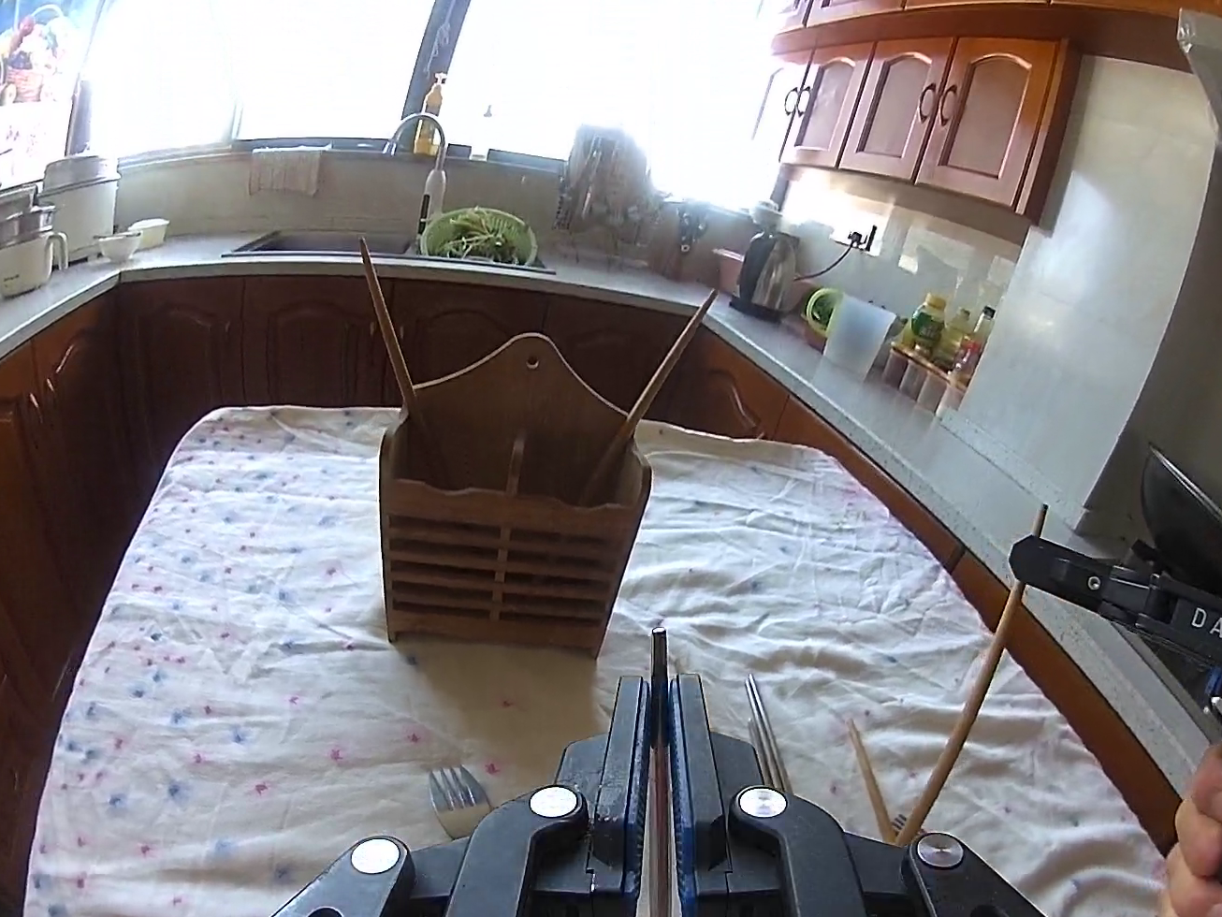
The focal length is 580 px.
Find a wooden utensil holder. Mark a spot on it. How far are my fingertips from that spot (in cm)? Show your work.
Where the fingertips would meet: at (650, 695), depth ≈ 13.1 cm
Wooden utensil holder: at (480, 561), depth ≈ 31.9 cm
Forward = object depth - fingertip depth = 31.9 - 13.1 = 18.8 cm
Right of the fingertips ≈ -9.7 cm
Down from the fingertips ≈ -2.5 cm
Distance = √(forward² + right² + down²) = √(18.8² + (-9.7)² + (-2.5)²) = 21.3 cm
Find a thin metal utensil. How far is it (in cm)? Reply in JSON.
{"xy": [458, 798], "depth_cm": 26.0}
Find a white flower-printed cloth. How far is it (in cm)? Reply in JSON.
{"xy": [246, 726], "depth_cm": 25.1}
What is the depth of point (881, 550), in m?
0.612
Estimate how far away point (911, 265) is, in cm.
133.7
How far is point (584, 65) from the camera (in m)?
1.402
